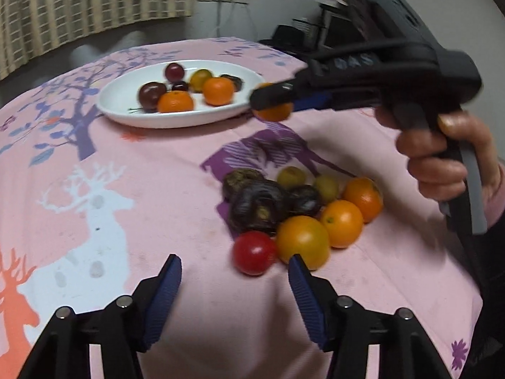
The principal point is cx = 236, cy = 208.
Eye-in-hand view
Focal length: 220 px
Output the position of the dark cherry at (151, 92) relative to the camera: x, y, z in mm, axes x right, y down, z forward.
-107, -144, 242
